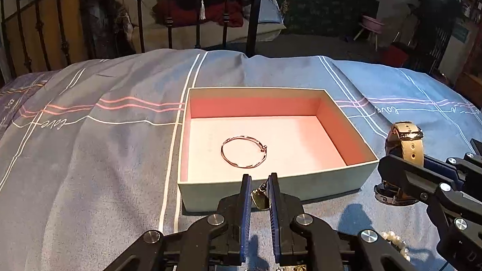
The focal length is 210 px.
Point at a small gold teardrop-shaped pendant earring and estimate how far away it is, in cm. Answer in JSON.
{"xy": [259, 198], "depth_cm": 12.1}
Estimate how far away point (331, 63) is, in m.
0.491
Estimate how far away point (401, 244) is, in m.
0.158
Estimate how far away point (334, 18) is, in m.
2.423
